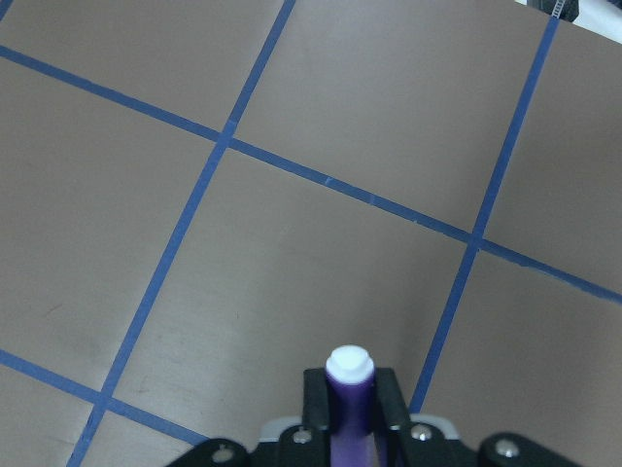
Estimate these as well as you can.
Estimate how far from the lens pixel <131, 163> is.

About 15.7 in

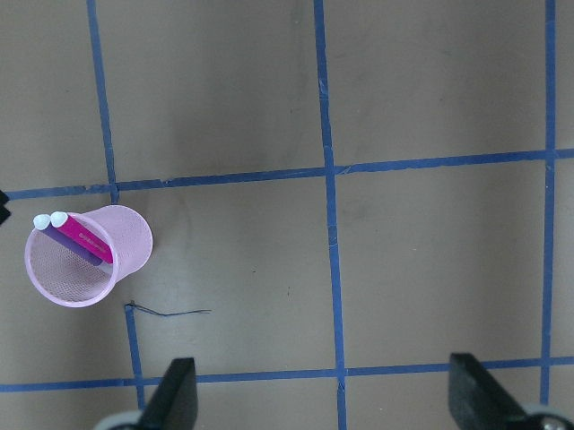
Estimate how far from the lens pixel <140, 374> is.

About 20.1 in

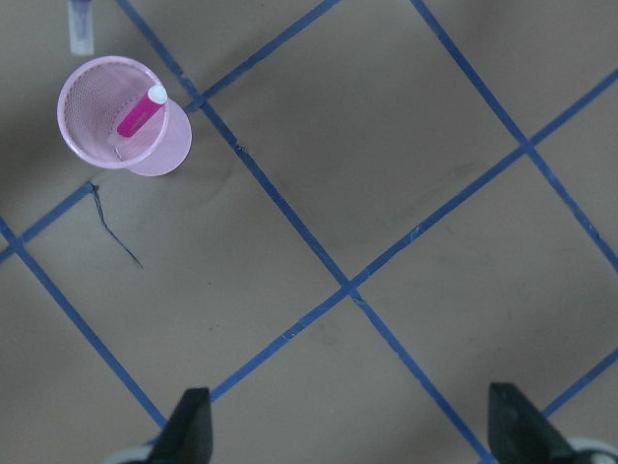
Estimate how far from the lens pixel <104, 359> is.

About 18.7 in

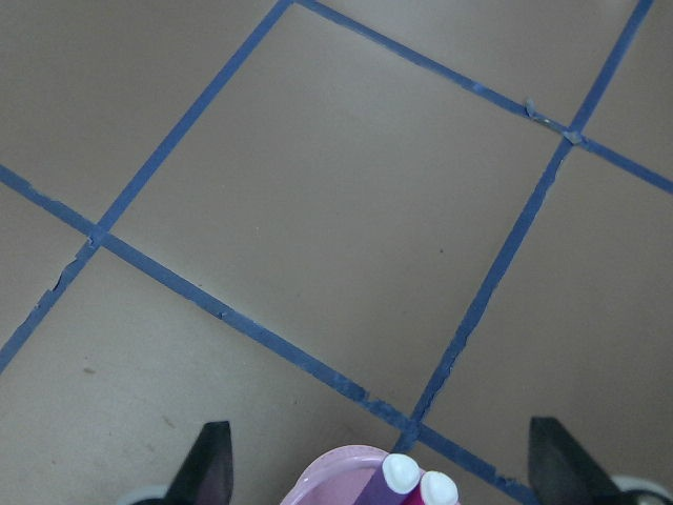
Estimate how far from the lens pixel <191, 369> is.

About 12.1 in

